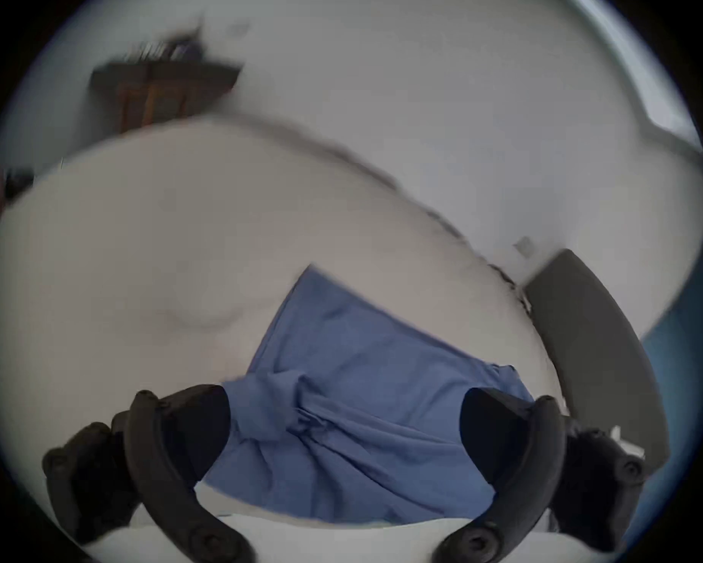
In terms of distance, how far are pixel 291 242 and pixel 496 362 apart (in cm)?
58.3

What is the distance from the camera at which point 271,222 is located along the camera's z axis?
0.35 metres

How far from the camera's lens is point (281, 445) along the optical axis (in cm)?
16.0

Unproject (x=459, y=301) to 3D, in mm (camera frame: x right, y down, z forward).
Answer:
(306, 54, 564)

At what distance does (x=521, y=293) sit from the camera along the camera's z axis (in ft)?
3.84

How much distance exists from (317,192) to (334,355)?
40.8cm

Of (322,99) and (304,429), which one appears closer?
(304,429)

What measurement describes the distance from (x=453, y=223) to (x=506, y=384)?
95.7 centimetres

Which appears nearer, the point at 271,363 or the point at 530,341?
the point at 271,363

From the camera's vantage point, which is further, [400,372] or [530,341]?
[530,341]

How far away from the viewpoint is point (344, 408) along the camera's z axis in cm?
21.5

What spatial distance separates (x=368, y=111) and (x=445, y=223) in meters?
0.72

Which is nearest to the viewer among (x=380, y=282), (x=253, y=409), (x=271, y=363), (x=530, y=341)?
(x=253, y=409)

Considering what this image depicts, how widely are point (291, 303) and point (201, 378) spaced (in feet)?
0.48

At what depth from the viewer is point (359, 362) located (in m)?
0.27

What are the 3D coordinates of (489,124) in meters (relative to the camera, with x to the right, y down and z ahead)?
(0.679, -0.770, 0.736)

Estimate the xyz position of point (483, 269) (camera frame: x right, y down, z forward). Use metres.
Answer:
(0.695, -0.065, 1.003)

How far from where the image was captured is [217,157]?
1.287 feet

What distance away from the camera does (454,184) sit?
38.91 inches

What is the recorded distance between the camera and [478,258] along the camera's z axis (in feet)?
3.51

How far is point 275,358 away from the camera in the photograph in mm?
217

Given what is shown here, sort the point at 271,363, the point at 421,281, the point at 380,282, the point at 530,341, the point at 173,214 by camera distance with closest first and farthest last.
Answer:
the point at 271,363 → the point at 173,214 → the point at 380,282 → the point at 421,281 → the point at 530,341

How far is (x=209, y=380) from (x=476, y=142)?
1271mm
